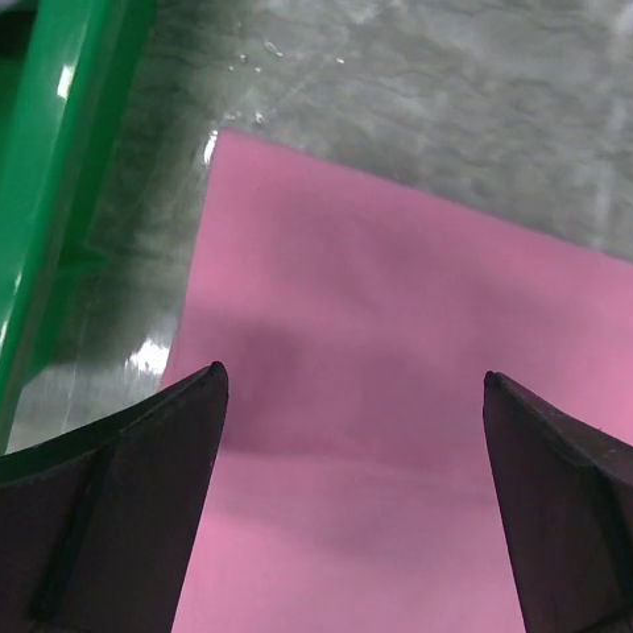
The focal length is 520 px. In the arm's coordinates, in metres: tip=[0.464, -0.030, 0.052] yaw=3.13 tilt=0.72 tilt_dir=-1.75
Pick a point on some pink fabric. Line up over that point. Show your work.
Pink fabric: at (356, 300)
Going straight down, the gripper lands at: (343, 352)
Offset right in the picture: about 0.005 m
Offset up in the picture: about 0.019 m
Picture right, in the arm's axes = (cos(yaw), sin(yaw)) = (cos(3.13), sin(3.13)) = (-1.000, 0.012)
Picture up, in the arm's axes = (-sin(yaw), cos(yaw)) = (-0.012, -1.000)
Move = offset right * picture right + offset up * picture up = 0.005 * (-1.000, 0.012) + 0.019 * (-0.012, -1.000) = (-0.005, -0.019) m
Goal = tip + move = (0.464, -0.030) + (-0.005, -0.019) = (0.459, -0.049) m
Distance to move = sqrt((-0.005)^2 + (-0.019)^2) = 0.01965 m
Lined up before the move (within 0.02 m)? 0.01965 < 0.02, so yes
